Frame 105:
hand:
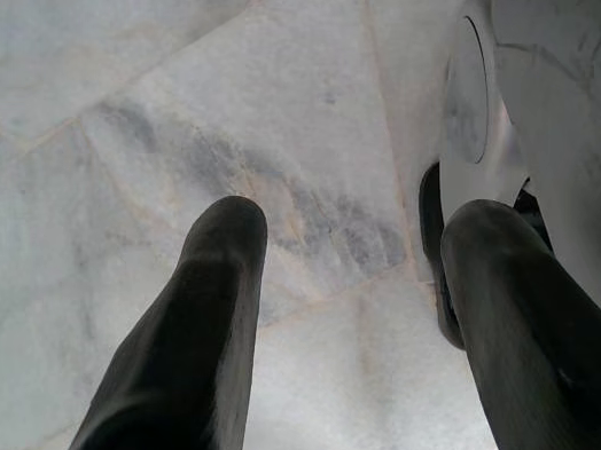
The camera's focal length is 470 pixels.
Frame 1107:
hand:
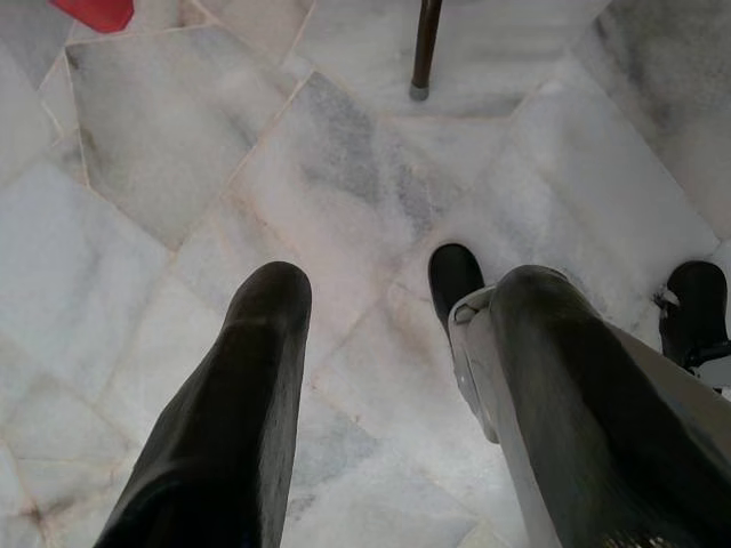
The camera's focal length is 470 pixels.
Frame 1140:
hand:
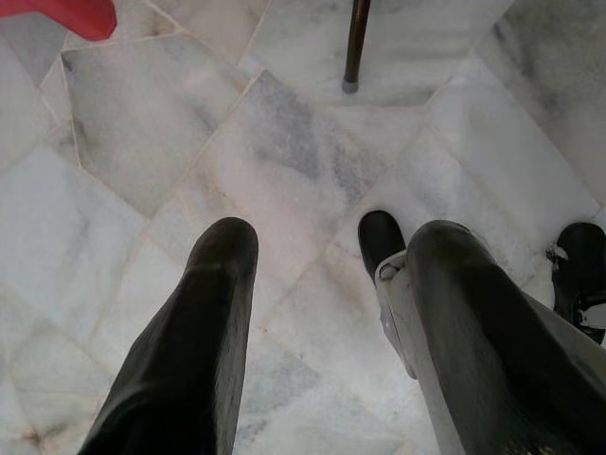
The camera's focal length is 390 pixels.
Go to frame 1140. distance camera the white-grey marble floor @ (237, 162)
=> 65.9 cm
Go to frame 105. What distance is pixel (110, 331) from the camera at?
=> 57.6 cm
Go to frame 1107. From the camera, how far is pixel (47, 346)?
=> 72.5 cm
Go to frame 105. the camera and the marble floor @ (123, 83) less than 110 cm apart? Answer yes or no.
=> yes
